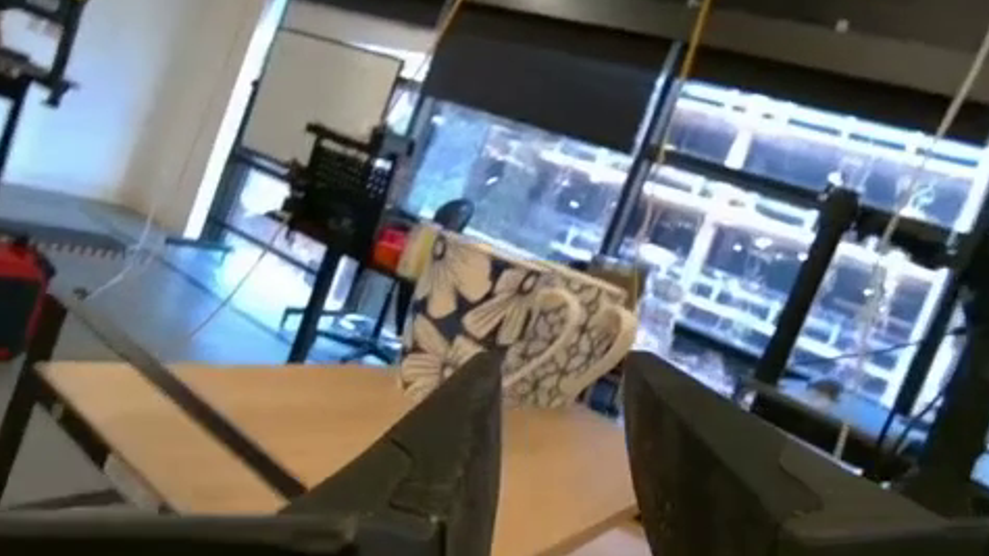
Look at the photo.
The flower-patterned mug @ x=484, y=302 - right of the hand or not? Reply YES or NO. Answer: NO
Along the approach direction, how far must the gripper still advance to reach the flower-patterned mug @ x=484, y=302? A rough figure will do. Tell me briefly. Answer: 0.29 m.
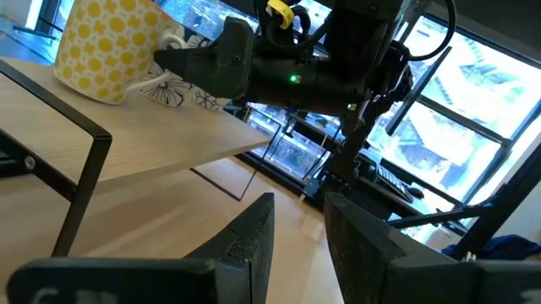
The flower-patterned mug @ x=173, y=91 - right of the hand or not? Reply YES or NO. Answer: NO
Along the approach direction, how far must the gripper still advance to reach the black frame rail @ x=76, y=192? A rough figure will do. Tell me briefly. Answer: 0.04 m.
